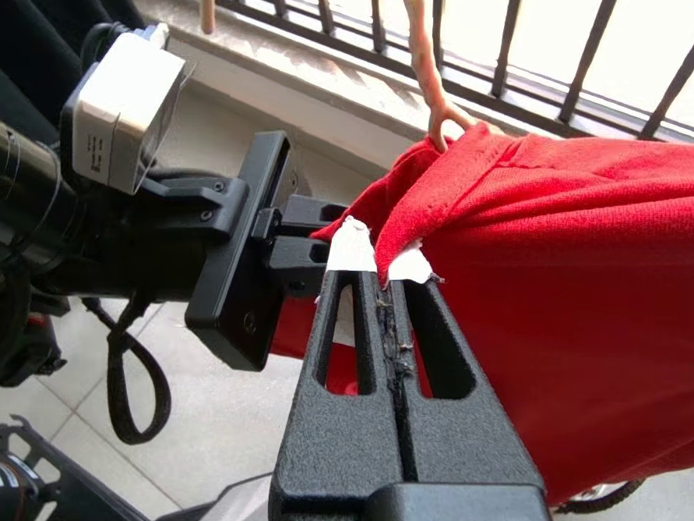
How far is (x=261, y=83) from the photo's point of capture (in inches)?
49.46

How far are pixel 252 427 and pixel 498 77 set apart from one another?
845 mm

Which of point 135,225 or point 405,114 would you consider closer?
point 135,225

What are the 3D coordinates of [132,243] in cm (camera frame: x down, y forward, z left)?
(-0.8, 22.7, 9.8)

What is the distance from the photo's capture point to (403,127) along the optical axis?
1039 mm

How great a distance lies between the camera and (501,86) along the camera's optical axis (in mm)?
929

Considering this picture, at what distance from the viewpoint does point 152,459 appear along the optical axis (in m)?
1.063

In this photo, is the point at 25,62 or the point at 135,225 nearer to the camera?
the point at 135,225

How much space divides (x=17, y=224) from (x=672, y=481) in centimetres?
110.8

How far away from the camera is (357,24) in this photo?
106.1cm

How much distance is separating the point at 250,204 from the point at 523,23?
0.809m

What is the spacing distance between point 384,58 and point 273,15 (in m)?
0.305

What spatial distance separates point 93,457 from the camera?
3.553 feet

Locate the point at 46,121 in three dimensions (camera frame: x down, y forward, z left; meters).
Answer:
(-0.139, 0.494, 0.302)

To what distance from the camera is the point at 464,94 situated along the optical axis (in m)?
0.979

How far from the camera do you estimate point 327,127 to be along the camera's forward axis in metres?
1.263
